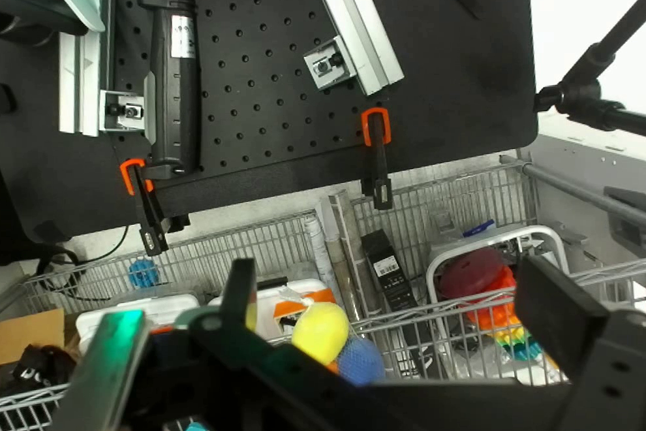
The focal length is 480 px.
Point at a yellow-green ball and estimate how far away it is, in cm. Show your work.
Pixel: (322, 327)
Edge pixels: (300, 315), (344, 344)
Apparent size = √((344 − 300)² + (344 − 315)²) = 53 px
Physical size ≈ 6.4 cm
Distance = focal length × physical size / apparent size = 480 × 6.4 / 53 = 58.0 cm
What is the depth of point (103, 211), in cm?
56.4
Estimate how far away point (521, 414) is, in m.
0.084
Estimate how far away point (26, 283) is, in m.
1.336
